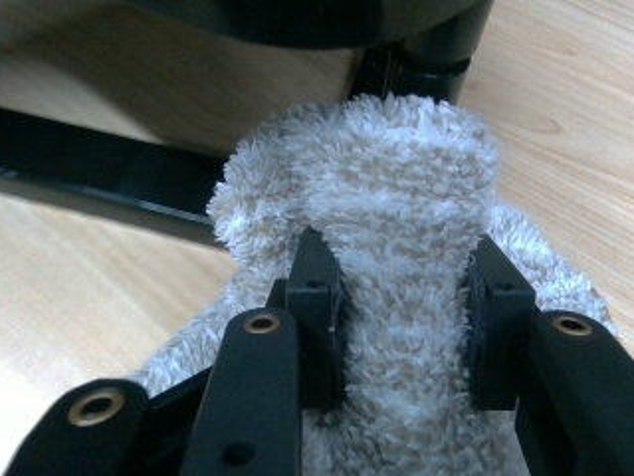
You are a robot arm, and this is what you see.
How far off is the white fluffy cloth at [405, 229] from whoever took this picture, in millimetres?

92 mm

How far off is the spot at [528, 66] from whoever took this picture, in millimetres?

209 mm

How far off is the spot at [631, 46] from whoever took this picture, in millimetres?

223 mm

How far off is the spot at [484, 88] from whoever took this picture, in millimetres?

198 mm

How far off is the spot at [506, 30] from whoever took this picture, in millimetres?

226 mm

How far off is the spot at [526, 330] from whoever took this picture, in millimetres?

74 mm

